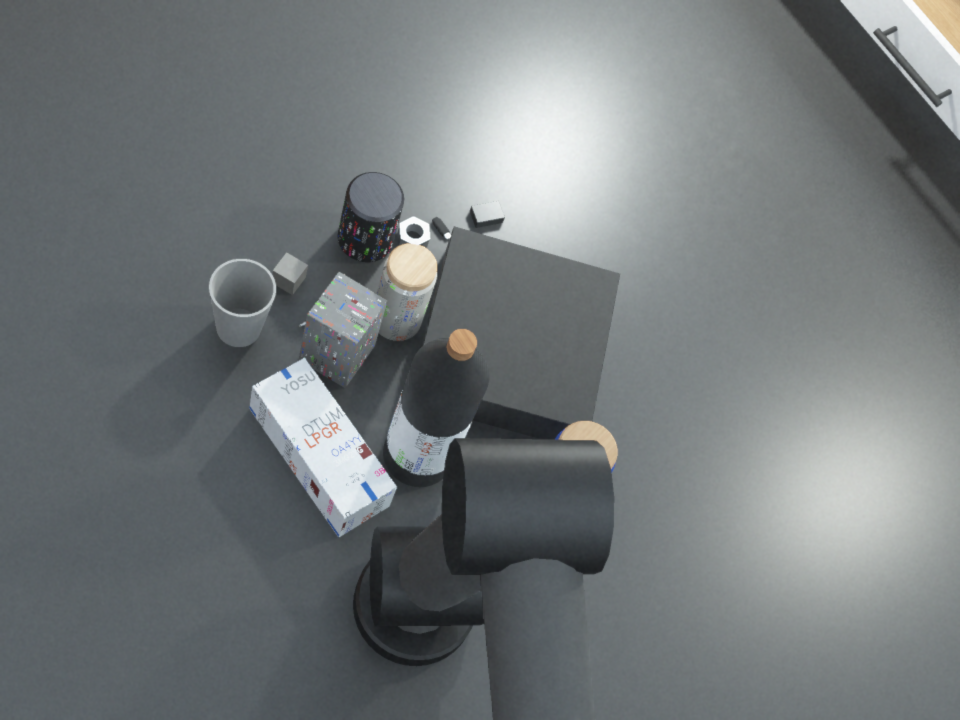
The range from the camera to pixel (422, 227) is 2.0 m.
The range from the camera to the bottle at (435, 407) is 1.6 m.
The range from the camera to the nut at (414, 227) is 2.0 m.
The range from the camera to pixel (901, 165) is 2.2 m.
